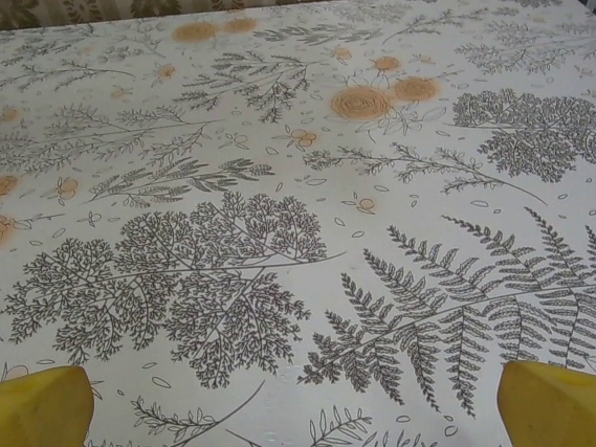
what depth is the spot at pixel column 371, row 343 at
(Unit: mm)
Roughly 169 mm.
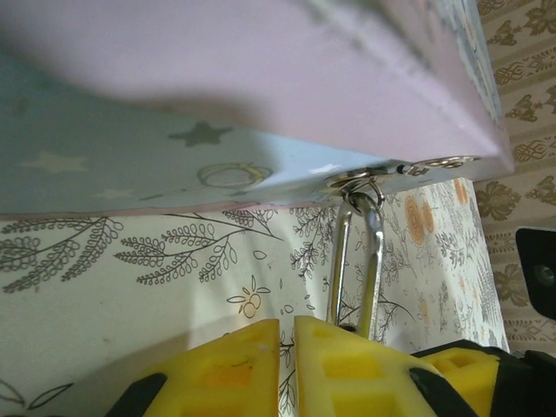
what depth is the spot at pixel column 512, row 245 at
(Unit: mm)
Roughly 551 mm.
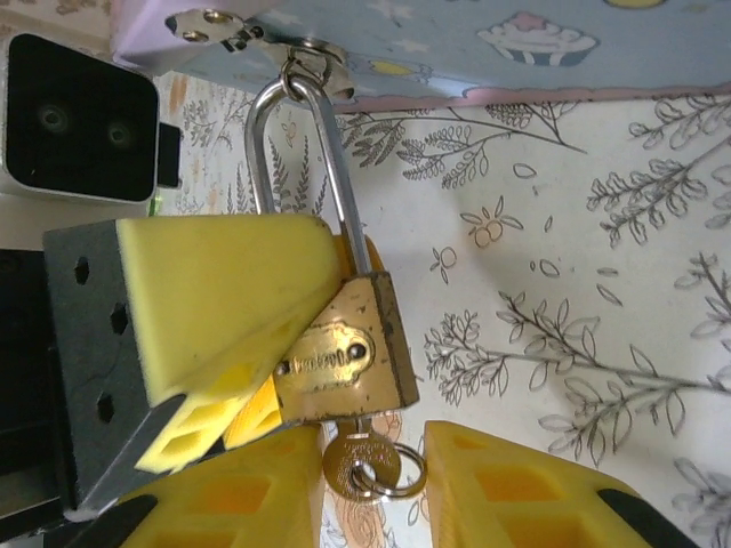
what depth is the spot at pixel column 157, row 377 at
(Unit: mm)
Roughly 73 mm.
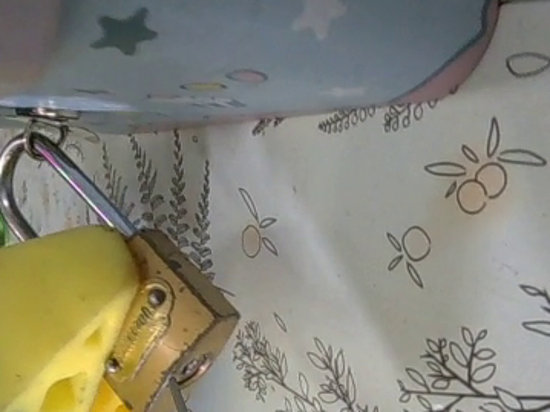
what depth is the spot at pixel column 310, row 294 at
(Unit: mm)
Roughly 122 mm.
